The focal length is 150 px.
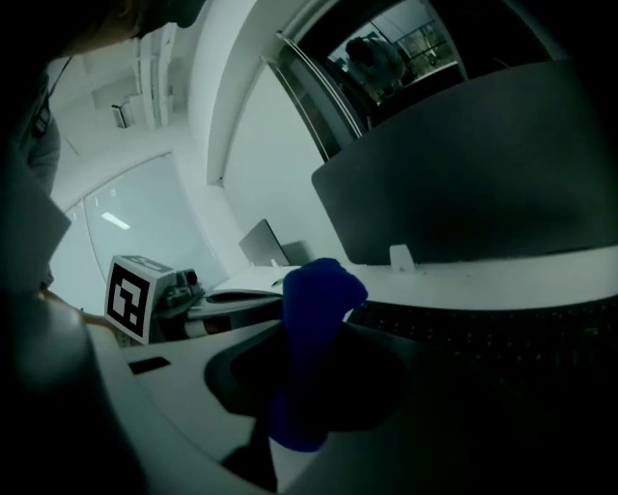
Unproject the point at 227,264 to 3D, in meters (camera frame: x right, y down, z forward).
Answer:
(-0.867, 0.176, 1.390)

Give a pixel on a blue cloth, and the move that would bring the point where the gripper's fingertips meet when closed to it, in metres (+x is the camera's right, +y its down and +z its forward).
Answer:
[312, 318], offset (0.008, -0.010, -0.024)

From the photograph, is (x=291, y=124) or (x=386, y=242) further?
(x=291, y=124)

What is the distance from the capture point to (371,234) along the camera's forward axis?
0.27 metres

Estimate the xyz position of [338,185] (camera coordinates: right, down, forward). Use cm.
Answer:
(5.4, -12.2, 26.8)

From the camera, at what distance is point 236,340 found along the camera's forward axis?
0.06 meters

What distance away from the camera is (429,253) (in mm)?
206

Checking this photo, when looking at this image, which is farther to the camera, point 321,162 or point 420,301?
point 321,162

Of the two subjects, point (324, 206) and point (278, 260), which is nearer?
point (324, 206)

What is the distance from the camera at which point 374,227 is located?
261 millimetres

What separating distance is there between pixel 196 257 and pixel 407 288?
1.64 meters

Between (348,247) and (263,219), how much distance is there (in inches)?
16.39

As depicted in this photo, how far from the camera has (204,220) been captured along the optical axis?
1.29m

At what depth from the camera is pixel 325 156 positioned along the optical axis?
1.600 ft

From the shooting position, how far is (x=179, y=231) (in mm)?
1143

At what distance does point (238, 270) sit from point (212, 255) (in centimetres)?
30.1

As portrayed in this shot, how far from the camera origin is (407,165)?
6.61 inches

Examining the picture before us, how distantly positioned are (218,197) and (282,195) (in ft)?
3.59
